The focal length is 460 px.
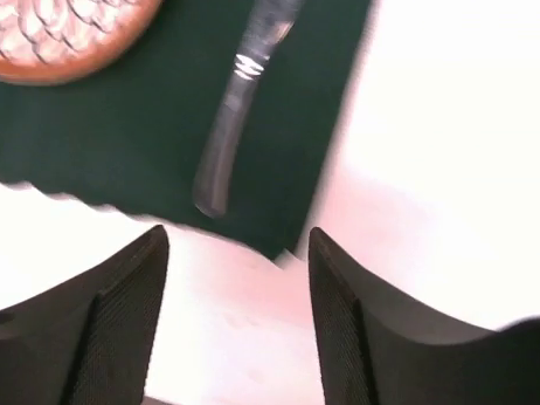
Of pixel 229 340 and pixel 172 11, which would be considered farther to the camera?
pixel 229 340

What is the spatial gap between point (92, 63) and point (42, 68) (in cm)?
3.5

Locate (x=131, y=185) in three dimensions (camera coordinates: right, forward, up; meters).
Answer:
(-0.106, 0.346, 0.013)

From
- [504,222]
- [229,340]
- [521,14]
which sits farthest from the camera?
[229,340]

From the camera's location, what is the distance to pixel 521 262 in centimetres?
35.7

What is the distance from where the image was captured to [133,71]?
0.319 m

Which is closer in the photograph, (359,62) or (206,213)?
(359,62)

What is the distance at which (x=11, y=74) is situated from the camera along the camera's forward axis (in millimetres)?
291

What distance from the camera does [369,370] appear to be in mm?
72

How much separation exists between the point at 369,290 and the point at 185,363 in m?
0.345

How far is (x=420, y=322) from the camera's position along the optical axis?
0.253ft

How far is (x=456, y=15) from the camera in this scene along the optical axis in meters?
0.303

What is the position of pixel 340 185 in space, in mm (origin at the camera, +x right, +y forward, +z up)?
(53, 344, 13)

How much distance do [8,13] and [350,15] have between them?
233 mm

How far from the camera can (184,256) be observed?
370 millimetres

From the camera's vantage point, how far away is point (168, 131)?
0.332m

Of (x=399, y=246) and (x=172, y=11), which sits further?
(x=399, y=246)

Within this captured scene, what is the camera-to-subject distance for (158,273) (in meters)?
0.137

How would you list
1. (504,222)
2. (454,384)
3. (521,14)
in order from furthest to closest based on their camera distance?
1. (504,222)
2. (521,14)
3. (454,384)

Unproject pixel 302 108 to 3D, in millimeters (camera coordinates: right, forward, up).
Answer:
(23, 321, 66)

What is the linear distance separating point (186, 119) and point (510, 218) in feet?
0.824

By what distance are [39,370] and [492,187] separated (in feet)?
1.118

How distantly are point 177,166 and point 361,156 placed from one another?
0.448 ft
